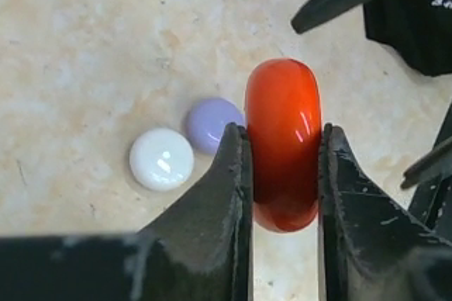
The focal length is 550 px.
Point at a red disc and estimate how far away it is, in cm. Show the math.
Pixel: (283, 114)
Opposite edges: (278, 59), (293, 230)
Size in pixels = sqrt((293 - 278)^2 + (230 - 59)^2) = 172 px
Actual size: about 4.5 cm
Depth = focal length * actual size / size in pixels = 550 * 4.5 / 172 = 14.4 cm
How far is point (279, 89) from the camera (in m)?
0.141
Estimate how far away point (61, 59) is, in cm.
43.5
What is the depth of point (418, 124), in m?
0.589
